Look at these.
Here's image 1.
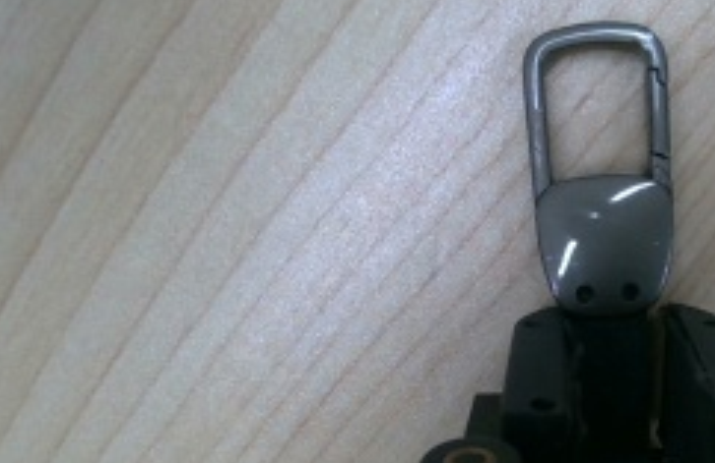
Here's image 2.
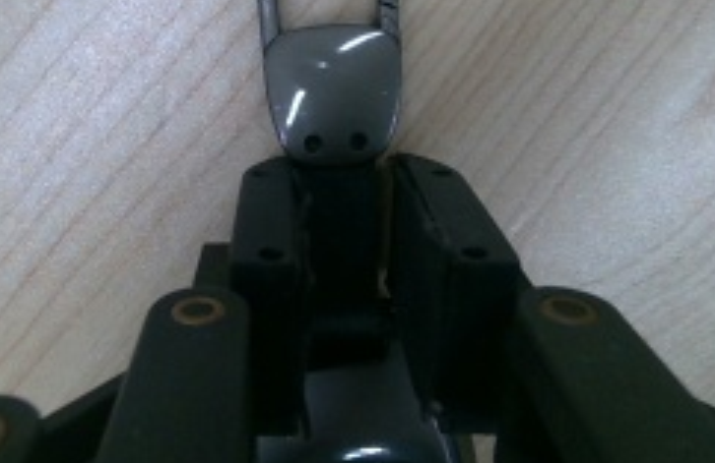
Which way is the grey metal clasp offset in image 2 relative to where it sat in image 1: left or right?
Left.
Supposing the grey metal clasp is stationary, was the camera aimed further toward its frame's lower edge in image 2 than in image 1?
Yes.
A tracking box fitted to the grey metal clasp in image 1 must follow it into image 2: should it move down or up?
Up.
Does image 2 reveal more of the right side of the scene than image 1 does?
Yes.
